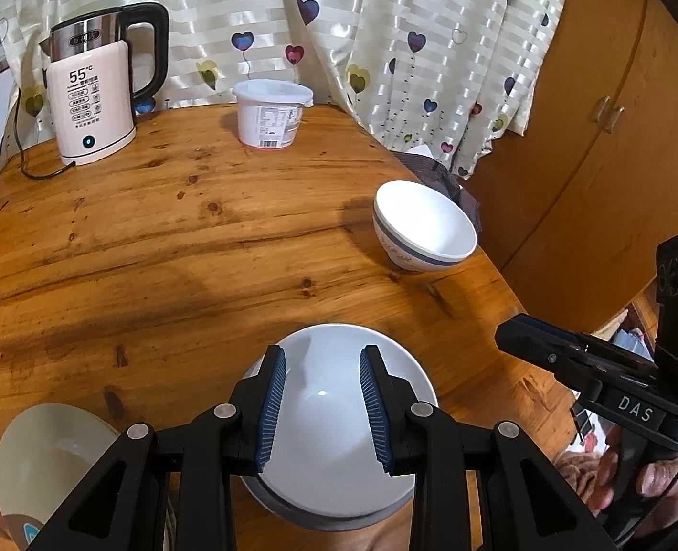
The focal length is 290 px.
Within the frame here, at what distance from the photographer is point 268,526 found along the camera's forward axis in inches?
5.31

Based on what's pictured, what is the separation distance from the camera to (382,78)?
1.925 ft

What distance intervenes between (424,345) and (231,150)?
363mm

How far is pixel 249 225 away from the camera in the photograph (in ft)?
0.97

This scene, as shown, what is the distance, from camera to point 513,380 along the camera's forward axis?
0.25 metres

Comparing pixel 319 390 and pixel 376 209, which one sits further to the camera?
pixel 376 209

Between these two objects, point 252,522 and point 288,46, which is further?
point 288,46

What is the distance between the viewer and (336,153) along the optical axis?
442mm

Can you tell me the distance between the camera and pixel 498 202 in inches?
36.15

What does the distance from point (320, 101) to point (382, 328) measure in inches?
24.16

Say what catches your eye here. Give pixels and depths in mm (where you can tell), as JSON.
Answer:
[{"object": "kettle", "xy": [92, 102]}, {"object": "lidded white tub", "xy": [272, 114], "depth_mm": 349}, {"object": "round table", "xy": [178, 256], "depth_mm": 247}, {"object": "white bowl", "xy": [335, 437]}, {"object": "cream plate", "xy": [49, 465]}]

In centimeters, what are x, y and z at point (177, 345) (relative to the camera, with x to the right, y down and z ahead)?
(-12.3, 5.4, 19.7)

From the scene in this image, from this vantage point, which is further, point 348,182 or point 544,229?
point 544,229

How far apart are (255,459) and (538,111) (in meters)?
1.08

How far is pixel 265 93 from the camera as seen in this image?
340mm

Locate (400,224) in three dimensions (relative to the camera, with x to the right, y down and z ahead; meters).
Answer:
(0.067, -0.055, 0.314)

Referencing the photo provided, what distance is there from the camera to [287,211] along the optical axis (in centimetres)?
32.2

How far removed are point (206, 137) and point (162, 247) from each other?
245mm
